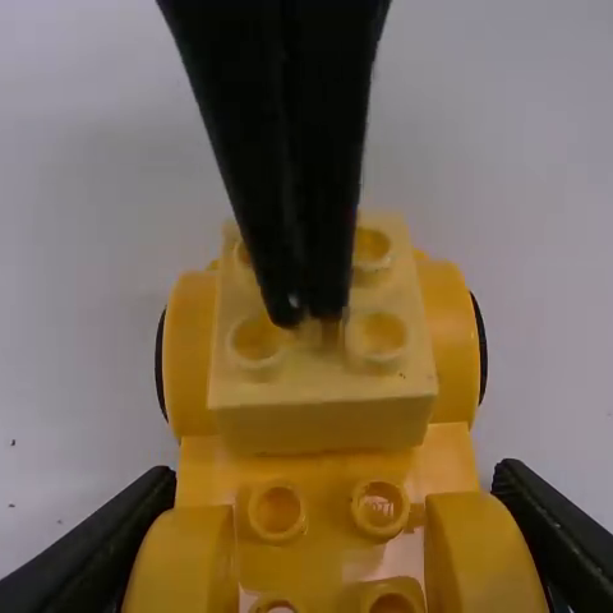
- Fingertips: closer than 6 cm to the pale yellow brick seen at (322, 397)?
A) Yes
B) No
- A
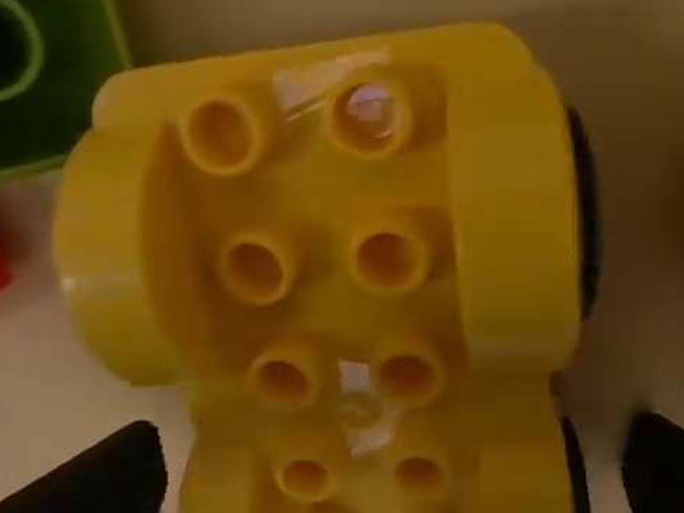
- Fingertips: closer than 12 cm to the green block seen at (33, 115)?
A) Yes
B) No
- A
